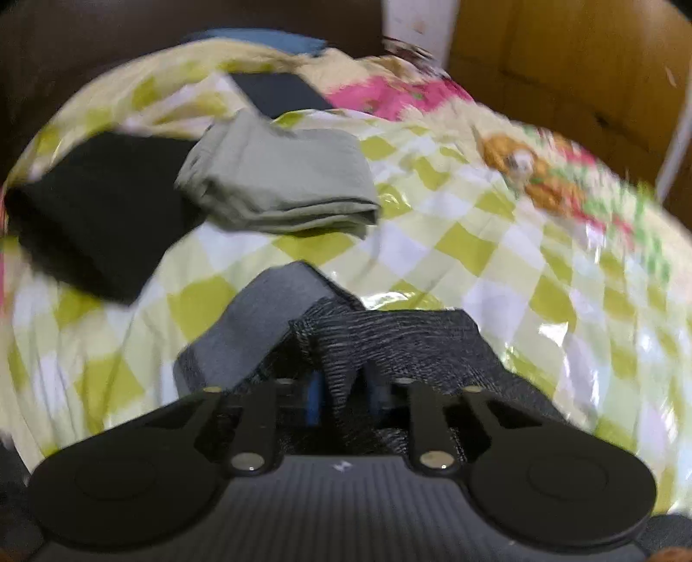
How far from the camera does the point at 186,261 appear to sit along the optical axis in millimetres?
252

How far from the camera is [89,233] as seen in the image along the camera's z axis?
0.21 metres

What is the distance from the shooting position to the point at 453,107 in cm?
76.5

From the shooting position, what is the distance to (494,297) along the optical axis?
0.871 feet

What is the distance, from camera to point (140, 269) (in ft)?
0.76

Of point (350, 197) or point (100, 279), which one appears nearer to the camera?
point (100, 279)

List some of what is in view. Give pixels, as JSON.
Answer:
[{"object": "pants", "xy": [389, 341]}]

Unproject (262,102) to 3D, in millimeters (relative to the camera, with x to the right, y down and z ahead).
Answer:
(-145, -356, 520)

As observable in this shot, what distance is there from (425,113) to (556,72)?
148.0 cm

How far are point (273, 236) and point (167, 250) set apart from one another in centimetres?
9.9

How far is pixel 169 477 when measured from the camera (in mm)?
47

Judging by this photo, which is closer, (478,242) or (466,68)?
(478,242)

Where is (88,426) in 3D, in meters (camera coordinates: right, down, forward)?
(-0.159, 0.085, 0.144)

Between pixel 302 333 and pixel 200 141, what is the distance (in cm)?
28.6

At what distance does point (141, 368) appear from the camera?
0.18 m

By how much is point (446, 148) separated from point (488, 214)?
0.593 ft

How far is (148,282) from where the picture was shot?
0.755ft

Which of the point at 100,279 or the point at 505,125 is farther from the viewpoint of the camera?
the point at 505,125
